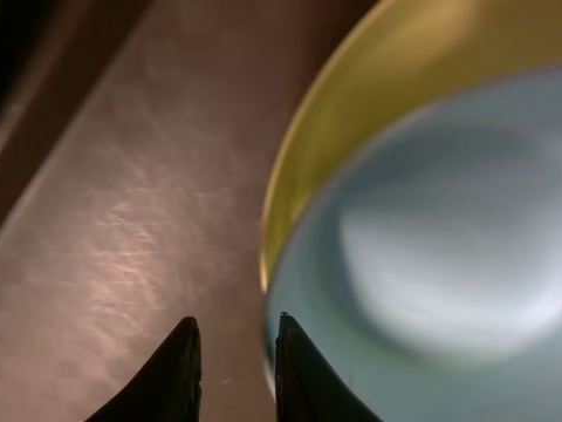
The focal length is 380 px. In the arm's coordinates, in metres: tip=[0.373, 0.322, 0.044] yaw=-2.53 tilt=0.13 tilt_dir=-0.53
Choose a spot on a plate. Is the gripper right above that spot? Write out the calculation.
Plate: pixel (389, 72)
Spot straight below the gripper: (240, 261)
Error right in the picture ≈ 0.043 m
Error up in the picture ≈ 0.067 m
Picture right, in the arm's axes = (cos(yaw), sin(yaw)) = (cos(-2.53), sin(-2.53)) = (-0.819, -0.574)
Picture up, in the arm's axes = (-sin(yaw), cos(yaw)) = (0.574, -0.819)
Move = error right × picture right + error up × picture up = 0.043 × (-0.819, -0.574) + 0.067 × (0.574, -0.819) = (0.003, -0.080) m
Goal = tip + move = (0.373, 0.322) + (0.003, -0.080) = (0.376, 0.242) m
Length of the move = √(0.003² + (-0.080)²) = 0.080 m
Lined up (within 0.02 m)? 0.080 ≥ 0.02, so no
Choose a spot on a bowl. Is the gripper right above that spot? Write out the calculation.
Bowl: pixel (447, 258)
Spot straight below the gripper: (240, 261)
Error right in the picture ≈ 0.070 m
Error up in the picture ≈ 0.007 m
Picture right, in the arm's axes = (cos(yaw), sin(yaw)) = (cos(-2.53), sin(-2.53)) = (-0.819, -0.574)
Picture up, in the arm's axes = (-sin(yaw), cos(yaw)) = (0.574, -0.819)
Move = error right × picture right + error up × picture up = 0.070 × (-0.819, -0.574) + 0.007 × (0.574, -0.819) = (-0.053, -0.046) m
Goal = tip + move = (0.373, 0.322) + (-0.053, -0.046) = (0.320, 0.276) m
Length of the move = √((-0.053)² + (-0.046)²) = 0.070 m
Lined up (within 0.02 m)? 0.070 ≥ 0.02, so no
